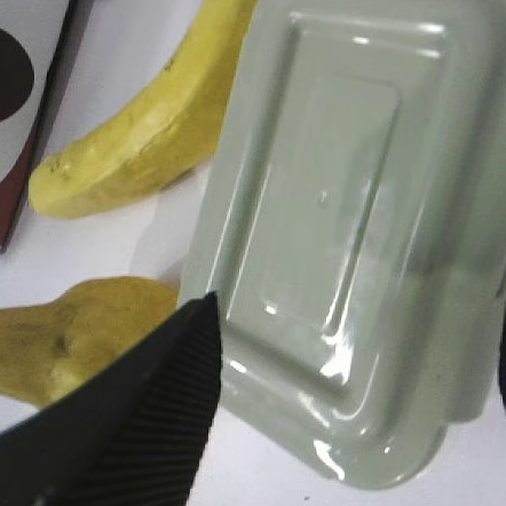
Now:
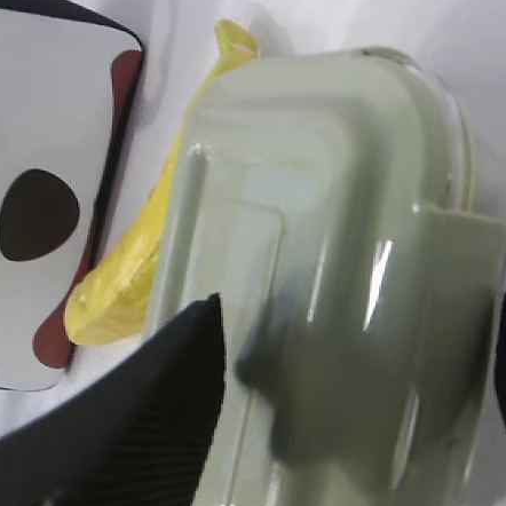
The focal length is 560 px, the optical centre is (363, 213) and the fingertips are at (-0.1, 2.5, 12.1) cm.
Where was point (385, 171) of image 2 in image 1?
out of view
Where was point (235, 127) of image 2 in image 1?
[341, 5]
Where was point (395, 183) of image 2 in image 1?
out of view
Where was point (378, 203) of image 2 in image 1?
out of view
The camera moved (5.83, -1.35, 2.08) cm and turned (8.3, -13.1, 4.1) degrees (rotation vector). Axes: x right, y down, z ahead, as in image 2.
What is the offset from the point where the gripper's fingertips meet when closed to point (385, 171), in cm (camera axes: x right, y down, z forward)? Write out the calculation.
Same point in image 1: out of view, so can't triangulate
Depth ≈ 10.4 cm
Right of the camera = (x - centre x) · depth / focal length = (385 - 363) · 10.4 / 560 = 0.4 cm
Down from the camera = (y - centre y) · depth / focal length = (171 - 213) · 10.4 / 560 = -0.8 cm
From the fingertips = (right, down, depth) - fingertips = (0.4, -0.8, 10.4) - (-0.1, 2.5, 12.1) = (0.5, -3.3, -1.7) cm
Between the fingers? no
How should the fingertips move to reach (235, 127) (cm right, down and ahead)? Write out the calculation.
Same point in image 1: (341, 5)
Lens distortion: small
With the camera's turn undone = (341, 5) rotated by (-8.3, 13.1, -4.1) degrees = (457, 89)
Disparity in x = 457 - 235 = 222 px
Pixels from centre = 457 - 363 = 94 px
Depth = (focal length · move right - pixels from centre · move ahead) / disparity = (560 · 5.83 - 94 · 2.08) / 222 = (3264.8 - 195.52) / 222 = 3069.28 / 222 = 13.8 cm
Right of the camera = (x - centre x) · depth / focal length = (235 - 363) · 13.8 / 560 = -3.2 cm
Down from the camera = (y - centre y) · depth / focal length = (127 - 213) · 13.8 / 560 = -2.1 cm
From the fingertips = (right, down, depth) - fingertips = (-3.2, -2.1, 13.8) - (-0.1, 2.5, 12.1) = (-3.1, -4.6, 1.7) cm
Between the fingers? no
